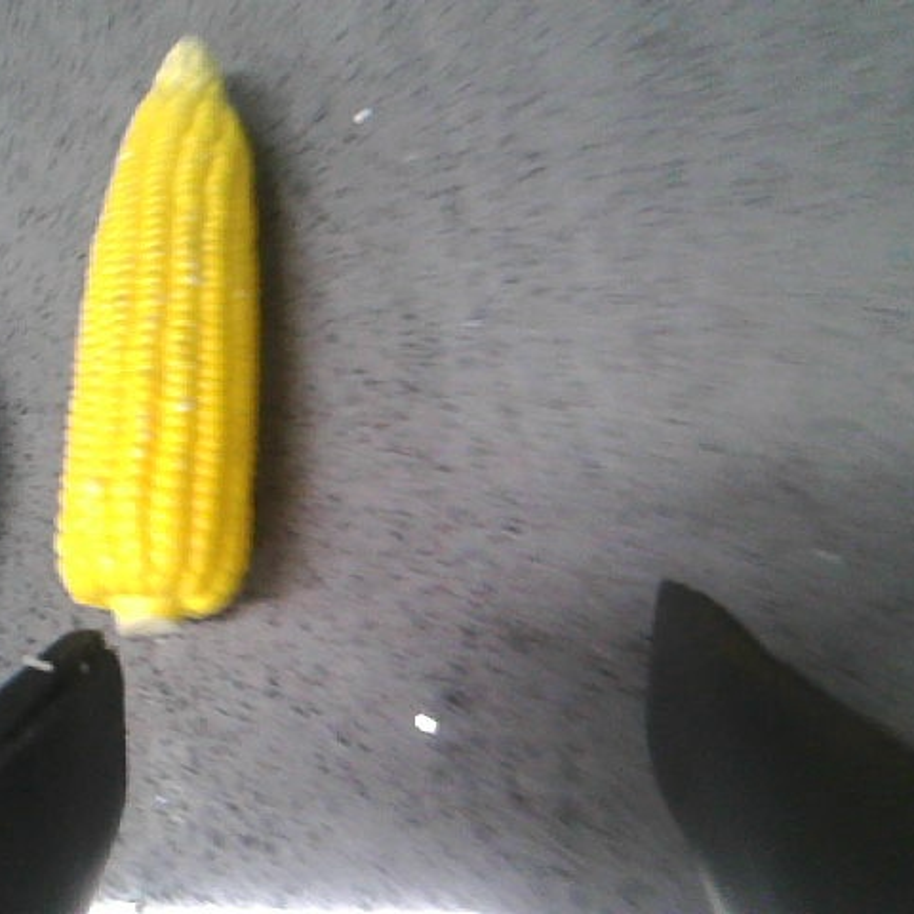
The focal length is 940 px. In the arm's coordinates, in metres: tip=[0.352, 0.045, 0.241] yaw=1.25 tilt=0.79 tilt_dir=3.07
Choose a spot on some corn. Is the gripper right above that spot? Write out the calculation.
Corn: pixel (164, 364)
Where the gripper would land: (528, 760)
Offset right in the picture ≈ -0.078 m
Offset up in the picture ≈ 0.095 m
Picture right, in the arm's axes = (cos(yaw), sin(yaw)) = (cos(1.25), sin(1.25)) = (0.315, 0.949)
Picture up, in the arm's axes = (-sin(yaw), cos(yaw)) = (-0.949, 0.315)
Move = offset right · picture right + offset up · picture up = -0.078 · (0.315, 0.949) + 0.095 · (-0.949, 0.315) = (-0.115, -0.044) m
Target = tip + move = (0.352, 0.045) + (-0.115, -0.044) = (0.237, 0.001) m
Length of the move = √((-0.115)² + (-0.044)²) = 0.123 m
Lined up (within 0.02 m)? 0.123 ≥ 0.02, so no
